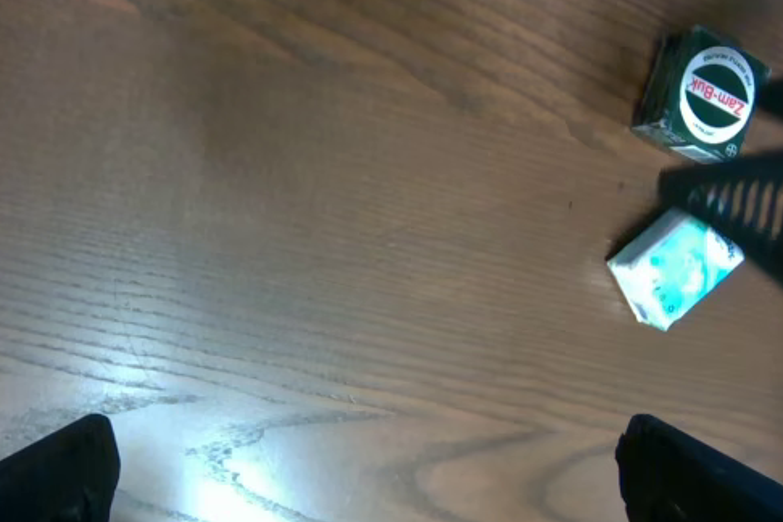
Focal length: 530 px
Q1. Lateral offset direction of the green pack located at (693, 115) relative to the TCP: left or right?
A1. right

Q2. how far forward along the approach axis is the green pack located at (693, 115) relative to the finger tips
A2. 243 mm

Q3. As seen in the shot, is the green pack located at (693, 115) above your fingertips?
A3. yes

